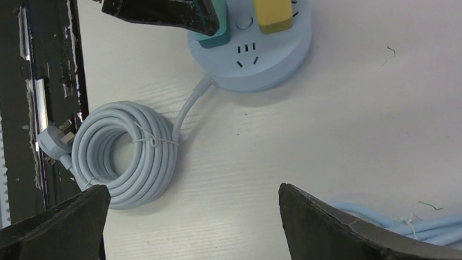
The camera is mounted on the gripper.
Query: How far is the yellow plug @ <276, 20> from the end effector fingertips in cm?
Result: 15.2
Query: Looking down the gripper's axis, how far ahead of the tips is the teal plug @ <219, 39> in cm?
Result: 15.5
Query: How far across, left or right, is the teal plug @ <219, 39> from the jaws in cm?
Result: right 2.2
